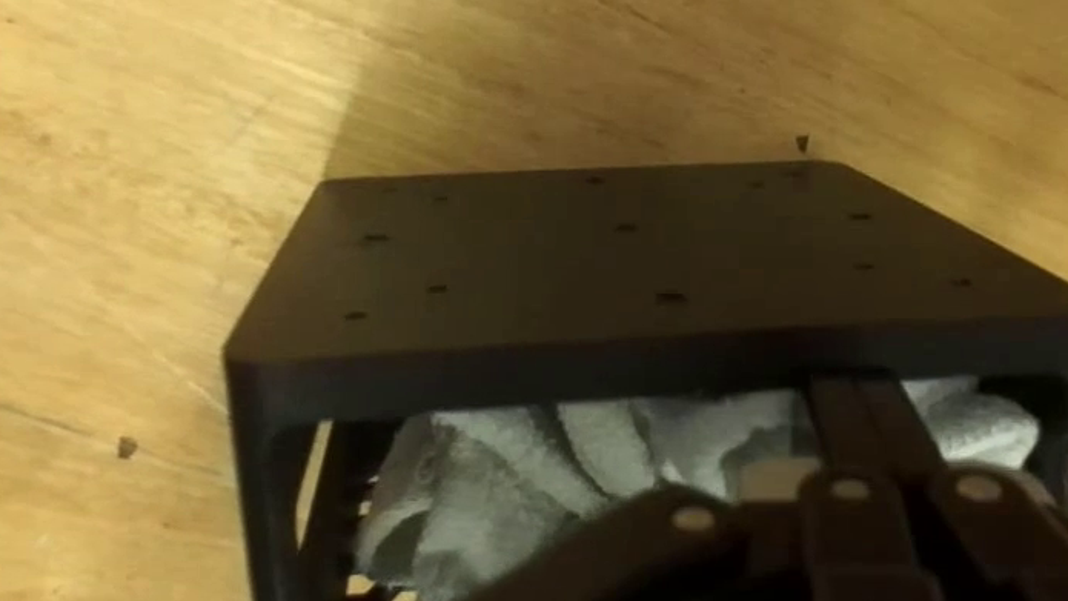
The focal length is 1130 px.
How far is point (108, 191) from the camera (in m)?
0.28
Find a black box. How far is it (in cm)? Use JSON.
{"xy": [641, 258], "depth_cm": 20.5}
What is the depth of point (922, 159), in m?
0.31
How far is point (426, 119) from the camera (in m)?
0.28
